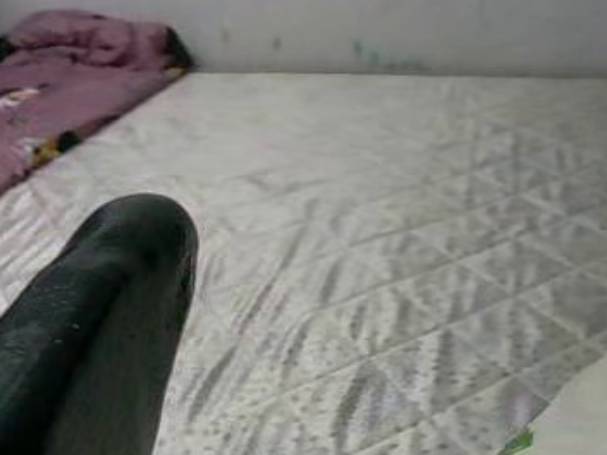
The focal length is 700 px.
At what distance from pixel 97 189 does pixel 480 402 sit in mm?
723

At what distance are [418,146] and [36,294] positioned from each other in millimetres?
1120

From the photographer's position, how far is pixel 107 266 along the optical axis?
0.262ft

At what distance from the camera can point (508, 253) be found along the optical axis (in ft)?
2.790

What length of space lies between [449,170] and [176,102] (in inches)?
25.82

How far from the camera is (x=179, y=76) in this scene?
1.611 m

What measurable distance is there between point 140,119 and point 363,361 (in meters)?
0.872

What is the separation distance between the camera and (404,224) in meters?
0.937

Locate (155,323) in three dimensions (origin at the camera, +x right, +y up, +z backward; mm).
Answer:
(-18, -12, -90)

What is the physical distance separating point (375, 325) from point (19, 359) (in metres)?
0.702

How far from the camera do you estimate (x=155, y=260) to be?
8.9 centimetres

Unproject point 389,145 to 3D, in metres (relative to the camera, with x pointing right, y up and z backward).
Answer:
(0.147, 0.141, -1.181)

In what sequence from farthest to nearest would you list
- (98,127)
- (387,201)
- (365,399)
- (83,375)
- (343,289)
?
(98,127)
(387,201)
(343,289)
(365,399)
(83,375)

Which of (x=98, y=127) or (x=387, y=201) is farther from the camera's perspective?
(x=98, y=127)

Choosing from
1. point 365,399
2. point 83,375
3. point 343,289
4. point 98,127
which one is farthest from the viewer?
point 98,127

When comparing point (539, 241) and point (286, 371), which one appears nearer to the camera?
point (286, 371)

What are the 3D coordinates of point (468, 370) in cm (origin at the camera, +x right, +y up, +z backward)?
(16.2, -14.0, -67.8)

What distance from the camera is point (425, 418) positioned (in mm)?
631

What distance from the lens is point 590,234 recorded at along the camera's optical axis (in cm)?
86.9

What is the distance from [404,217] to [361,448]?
41.0 centimetres

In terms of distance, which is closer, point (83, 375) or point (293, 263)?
point (83, 375)

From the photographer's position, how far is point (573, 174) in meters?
1.022

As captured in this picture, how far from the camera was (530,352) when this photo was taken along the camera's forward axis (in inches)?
27.23
